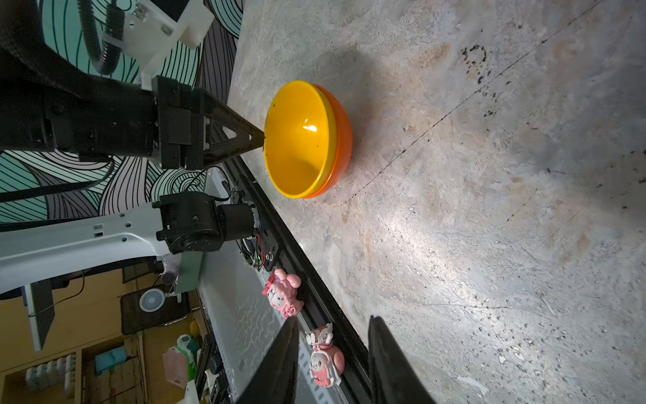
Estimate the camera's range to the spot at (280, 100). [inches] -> Its depth is about 9.9 in.
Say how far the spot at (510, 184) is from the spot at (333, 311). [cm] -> I'd say 24.5 cm.
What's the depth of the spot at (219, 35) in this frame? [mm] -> About 499 mm from the camera.
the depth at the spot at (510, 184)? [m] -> About 0.165 m.
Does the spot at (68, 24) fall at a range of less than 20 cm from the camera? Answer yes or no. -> no
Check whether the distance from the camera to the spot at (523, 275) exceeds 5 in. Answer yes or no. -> yes
